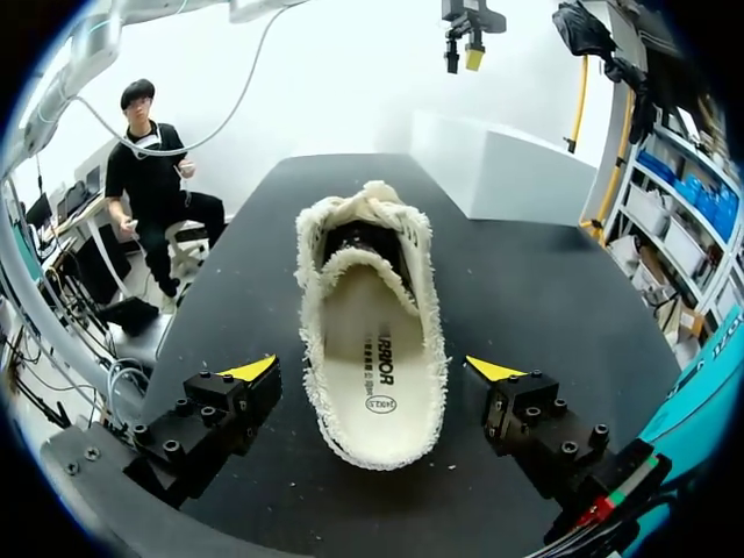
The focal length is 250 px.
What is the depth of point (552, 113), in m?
1.11
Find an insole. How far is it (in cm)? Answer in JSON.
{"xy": [380, 386], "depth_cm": 12.8}
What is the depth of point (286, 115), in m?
1.22
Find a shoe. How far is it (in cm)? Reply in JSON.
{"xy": [370, 330], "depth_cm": 14.9}
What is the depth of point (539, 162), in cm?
28.6
